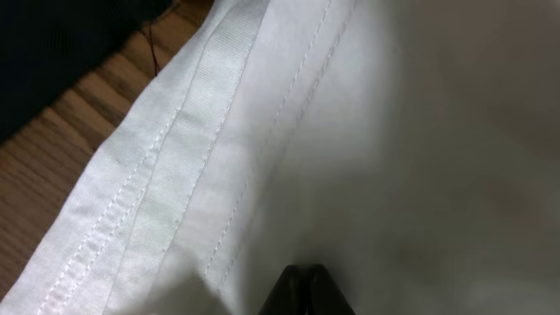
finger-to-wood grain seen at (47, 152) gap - 9.3 cm.
